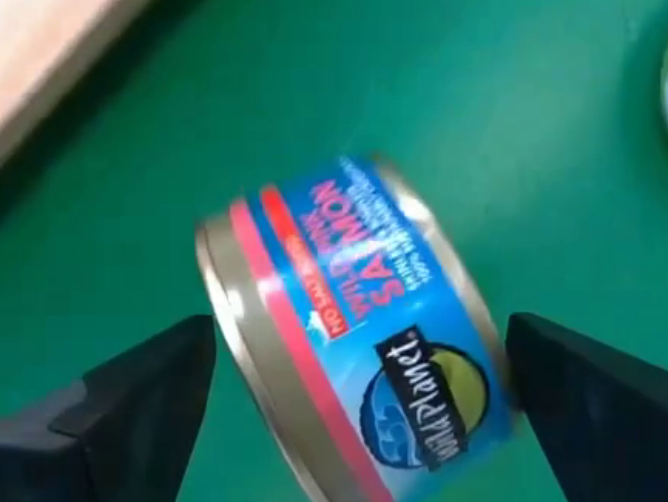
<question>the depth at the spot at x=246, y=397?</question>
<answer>Depth: 16.2 centimeters.</answer>
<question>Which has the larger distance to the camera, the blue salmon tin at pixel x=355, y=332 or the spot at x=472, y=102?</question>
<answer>My answer is the spot at x=472, y=102.</answer>
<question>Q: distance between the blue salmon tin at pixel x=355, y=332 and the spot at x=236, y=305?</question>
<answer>Roughly 2.1 centimeters in a straight line.</answer>
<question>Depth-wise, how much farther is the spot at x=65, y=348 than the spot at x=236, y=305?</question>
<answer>Roughly 7.8 centimeters farther from the camera.</answer>
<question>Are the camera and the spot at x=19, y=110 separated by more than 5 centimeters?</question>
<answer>yep</answer>
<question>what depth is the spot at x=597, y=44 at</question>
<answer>Its depth is about 15.6 centimeters.</answer>
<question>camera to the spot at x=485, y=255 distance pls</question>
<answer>Close to 15.9 centimeters.</answer>
